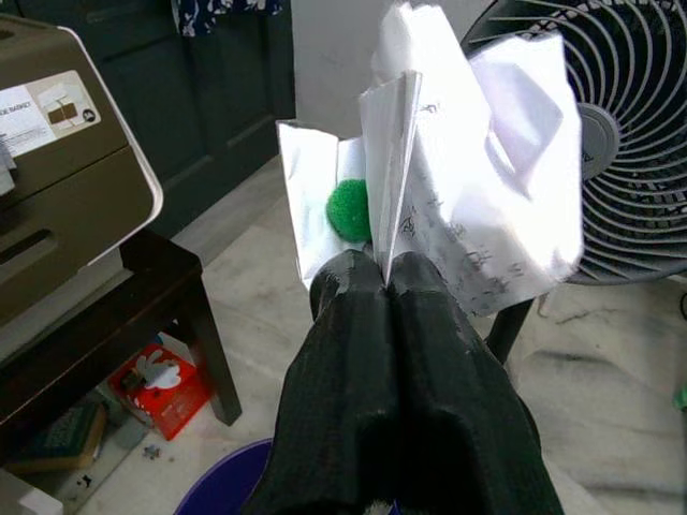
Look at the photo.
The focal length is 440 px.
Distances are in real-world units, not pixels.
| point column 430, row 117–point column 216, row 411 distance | 0.88 meters |
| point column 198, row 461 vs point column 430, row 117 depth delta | 0.73 meters |
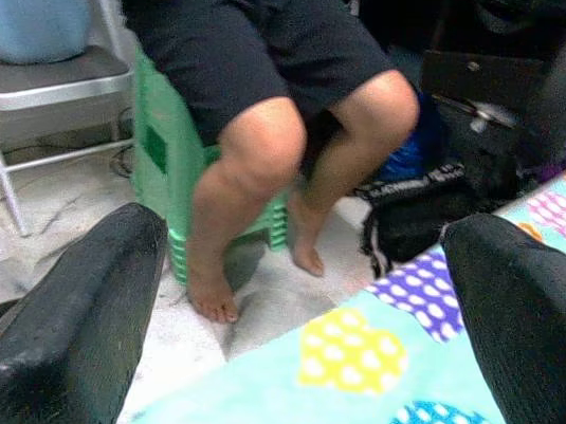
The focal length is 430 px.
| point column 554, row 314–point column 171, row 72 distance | 0.74 meters |
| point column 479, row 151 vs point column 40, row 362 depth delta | 1.02 meters |
